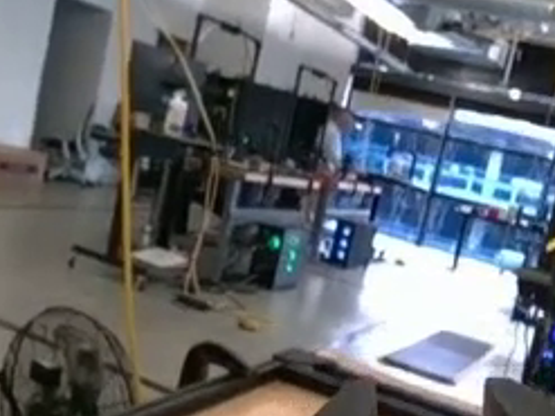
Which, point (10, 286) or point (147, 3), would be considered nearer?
point (10, 286)

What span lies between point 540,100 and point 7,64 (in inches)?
166.31

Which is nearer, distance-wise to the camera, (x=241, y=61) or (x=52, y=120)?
(x=241, y=61)

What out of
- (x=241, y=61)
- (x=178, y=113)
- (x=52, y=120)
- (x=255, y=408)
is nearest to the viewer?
(x=255, y=408)

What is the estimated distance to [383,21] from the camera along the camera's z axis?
18.789ft

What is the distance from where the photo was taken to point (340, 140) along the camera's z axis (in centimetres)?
566.5

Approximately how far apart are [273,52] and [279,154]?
1.01 metres

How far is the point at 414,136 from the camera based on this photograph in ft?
18.62

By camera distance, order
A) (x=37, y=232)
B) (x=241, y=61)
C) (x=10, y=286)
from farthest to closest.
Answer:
1. (x=241, y=61)
2. (x=37, y=232)
3. (x=10, y=286)

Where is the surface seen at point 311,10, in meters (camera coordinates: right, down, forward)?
(0.280, -1.524, 5.818)

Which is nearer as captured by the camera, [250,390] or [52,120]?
[250,390]

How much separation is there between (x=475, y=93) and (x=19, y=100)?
3.69 m

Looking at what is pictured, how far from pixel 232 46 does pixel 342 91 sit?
3.046 ft

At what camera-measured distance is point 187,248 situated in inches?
199.17

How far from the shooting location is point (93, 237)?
5.29 m

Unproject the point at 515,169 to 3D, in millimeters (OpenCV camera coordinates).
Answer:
(1793, -287, 5360)

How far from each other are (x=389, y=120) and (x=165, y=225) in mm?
1969

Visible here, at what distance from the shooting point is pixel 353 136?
19.179 feet

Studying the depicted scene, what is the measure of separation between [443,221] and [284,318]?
179.2cm

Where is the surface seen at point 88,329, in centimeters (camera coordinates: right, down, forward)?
(-46.7, 30.7, 185.9)

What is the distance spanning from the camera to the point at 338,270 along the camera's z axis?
5977mm

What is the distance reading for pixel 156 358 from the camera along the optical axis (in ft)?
10.85

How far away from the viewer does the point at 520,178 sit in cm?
533.8
